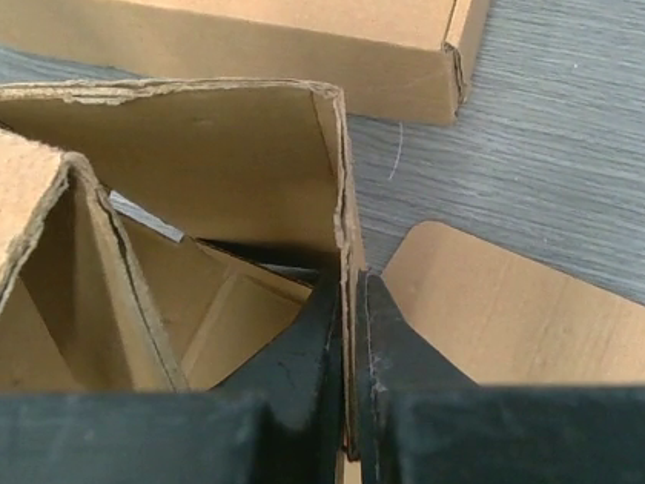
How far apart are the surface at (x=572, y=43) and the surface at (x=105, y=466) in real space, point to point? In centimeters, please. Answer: About 27.3 centimeters
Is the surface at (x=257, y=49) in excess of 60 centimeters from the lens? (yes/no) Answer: No
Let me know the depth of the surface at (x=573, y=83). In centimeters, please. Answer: About 25.4 centimeters
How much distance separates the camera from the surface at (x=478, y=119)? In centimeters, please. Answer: About 26.3 centimeters
